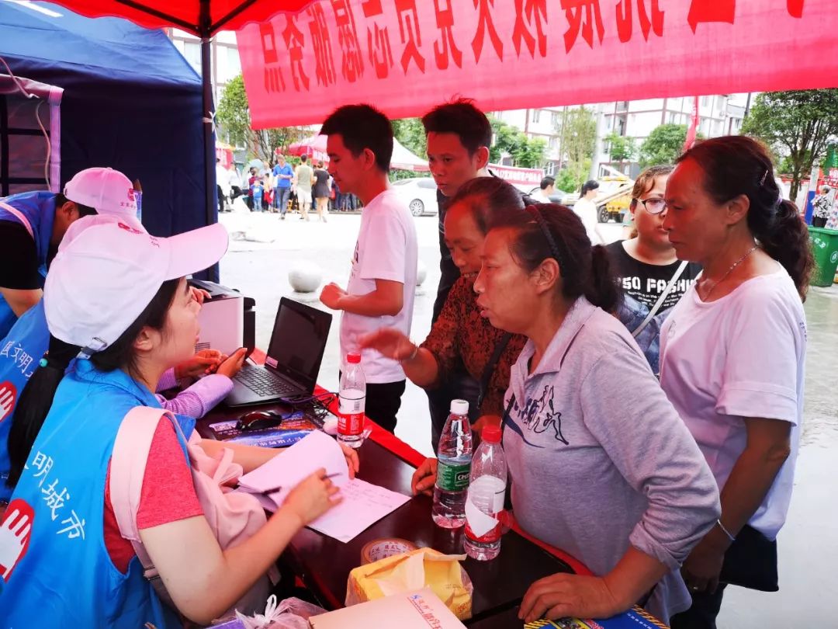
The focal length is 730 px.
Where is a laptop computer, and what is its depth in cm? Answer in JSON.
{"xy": [285, 357], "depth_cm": 197.4}
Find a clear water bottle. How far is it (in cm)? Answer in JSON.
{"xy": [486, 498], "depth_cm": 108.4}
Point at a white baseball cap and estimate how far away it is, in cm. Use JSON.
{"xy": [117, 278], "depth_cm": 102.4}
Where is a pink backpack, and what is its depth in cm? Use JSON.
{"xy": [209, 491], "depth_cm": 107.1}
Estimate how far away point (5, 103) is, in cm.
242.1
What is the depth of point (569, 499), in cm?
113.8
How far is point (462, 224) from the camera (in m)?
1.455
